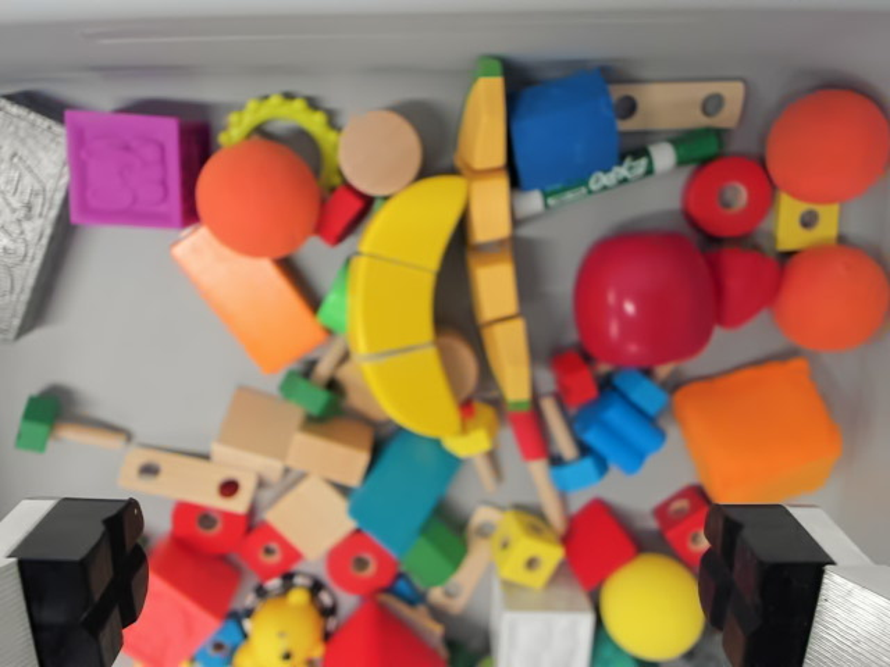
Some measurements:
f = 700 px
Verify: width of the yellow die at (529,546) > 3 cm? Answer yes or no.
yes
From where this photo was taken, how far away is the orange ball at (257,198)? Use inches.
Its depth is about 13.5 in.
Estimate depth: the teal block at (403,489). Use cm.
Its depth is about 42.0 cm.
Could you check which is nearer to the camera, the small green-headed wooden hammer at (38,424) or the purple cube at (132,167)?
The purple cube is closer.
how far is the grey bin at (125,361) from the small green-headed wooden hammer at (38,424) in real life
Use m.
Just about 0.057 m.
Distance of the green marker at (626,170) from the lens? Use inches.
It's roughly 15.5 in from the lens.
